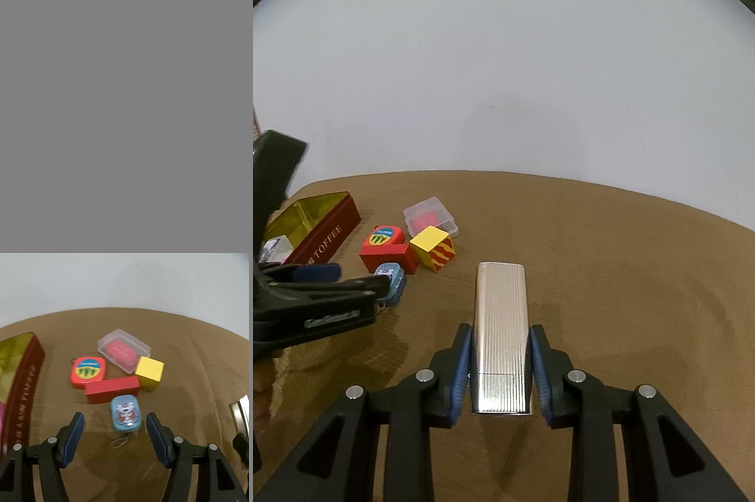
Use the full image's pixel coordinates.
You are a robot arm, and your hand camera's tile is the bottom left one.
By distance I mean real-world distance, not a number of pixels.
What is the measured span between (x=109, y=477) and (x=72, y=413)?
0.337 ft

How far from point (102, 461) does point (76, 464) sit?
35mm

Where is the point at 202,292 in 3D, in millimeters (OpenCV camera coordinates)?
(209, -220, 229)

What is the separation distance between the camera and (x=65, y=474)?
0.118m

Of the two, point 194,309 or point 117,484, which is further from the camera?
point 194,309

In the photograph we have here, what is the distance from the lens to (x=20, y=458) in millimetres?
43

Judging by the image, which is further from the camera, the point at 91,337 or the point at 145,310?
the point at 145,310

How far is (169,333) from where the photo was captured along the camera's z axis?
10.89 inches

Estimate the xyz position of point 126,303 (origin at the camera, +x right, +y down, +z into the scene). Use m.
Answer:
(0.008, -0.198, 0.297)

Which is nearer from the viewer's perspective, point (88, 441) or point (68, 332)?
point (88, 441)

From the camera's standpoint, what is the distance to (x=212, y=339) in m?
0.295

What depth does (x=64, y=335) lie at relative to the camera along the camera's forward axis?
0.251 m

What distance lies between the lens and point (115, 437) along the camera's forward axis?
15.4 centimetres

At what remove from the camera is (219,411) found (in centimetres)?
18.3

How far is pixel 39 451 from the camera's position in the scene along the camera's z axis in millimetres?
55

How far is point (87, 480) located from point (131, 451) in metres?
0.072

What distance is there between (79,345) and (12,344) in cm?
14.2
